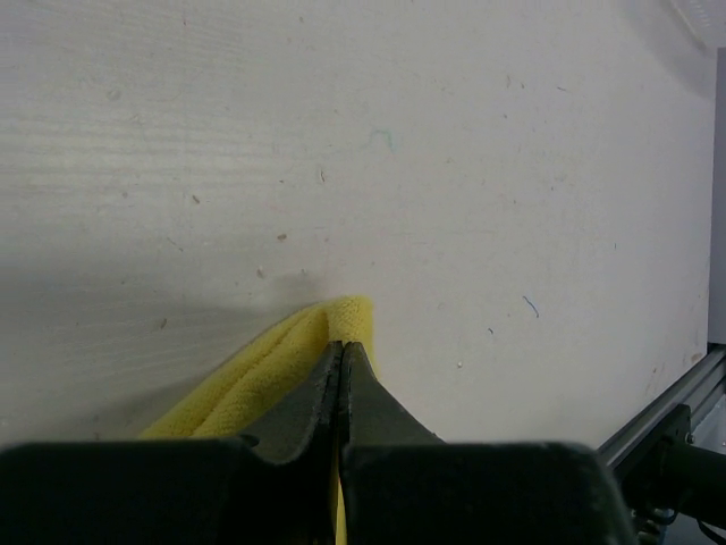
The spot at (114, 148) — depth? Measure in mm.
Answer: About 125 millimetres.
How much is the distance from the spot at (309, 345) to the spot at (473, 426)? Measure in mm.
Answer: About 133 millimetres.
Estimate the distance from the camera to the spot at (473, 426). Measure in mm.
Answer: About 244 millimetres.
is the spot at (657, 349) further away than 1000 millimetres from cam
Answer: Nope.
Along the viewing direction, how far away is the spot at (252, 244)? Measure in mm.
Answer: About 154 millimetres.
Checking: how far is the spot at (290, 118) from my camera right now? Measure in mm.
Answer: About 161 millimetres.
